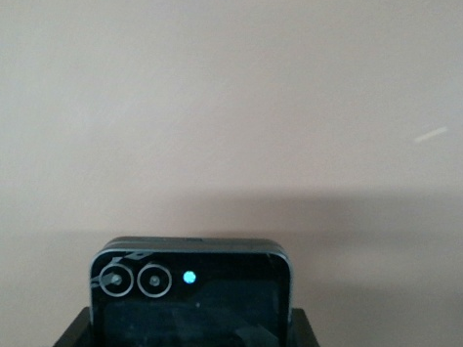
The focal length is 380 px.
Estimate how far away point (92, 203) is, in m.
0.22
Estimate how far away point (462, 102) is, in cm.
20.8
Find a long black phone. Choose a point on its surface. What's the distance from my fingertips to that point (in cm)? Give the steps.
Where the fingertips would meet: at (196, 324), depth ≈ 16.4 cm
Long black phone: at (191, 312), depth ≈ 13.2 cm
Forward = object depth - fingertip depth = 13.2 - 16.4 = -3.2 cm
Right of the fingertips ≈ 0.1 cm
Down from the fingertips ≈ -1.6 cm
Total distance = √(forward² + right² + down²) = √((-3.2)² + 0.1² + (-1.6)²) = 3.6 cm
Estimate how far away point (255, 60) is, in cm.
21.0
